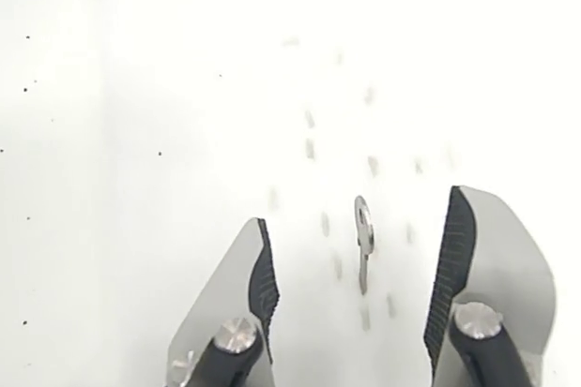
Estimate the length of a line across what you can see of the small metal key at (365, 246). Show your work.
Real size: about 3.0 cm
Edges: (362, 196), (367, 276)
Apparent size = sqrt((367 - 362)^2 + (276 - 196)^2) = 80 px
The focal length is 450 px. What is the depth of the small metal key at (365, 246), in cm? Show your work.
Distance = focal length * real size / apparent size = 450 * 3.0 / 80 = 16.9 cm
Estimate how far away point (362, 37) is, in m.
0.192
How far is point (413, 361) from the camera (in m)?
0.156
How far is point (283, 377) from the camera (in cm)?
15.3
